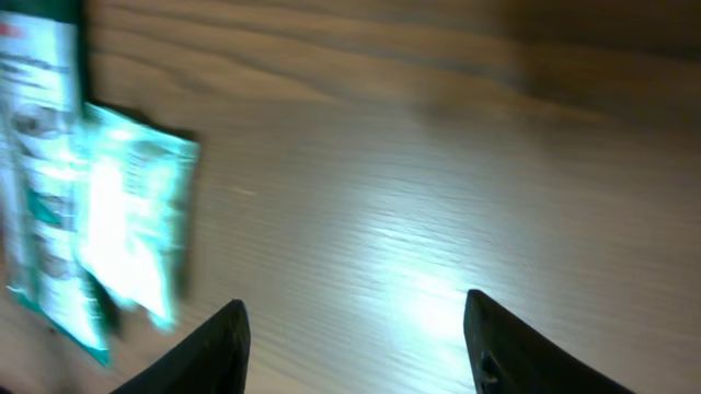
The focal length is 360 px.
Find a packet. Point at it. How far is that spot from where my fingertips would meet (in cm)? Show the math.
Where the fingertips would meet: pixel (346, 326), depth: about 9.5 cm
Packet: pixel (142, 160), depth: about 20.2 cm
Ahead = object depth - fingertip depth = 20.2 - 9.5 = 10.7 cm
Right of the fingertips: about -11.7 cm
Down from the fingertips: about -5.5 cm
Total distance = sqrt(ahead^2 + right^2 + down^2) = sqrt(10.7^2 + (-11.7)^2 + (-5.5)^2) = 16.8 cm
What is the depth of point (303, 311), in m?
0.21
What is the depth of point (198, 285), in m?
0.24
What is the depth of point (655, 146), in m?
0.12
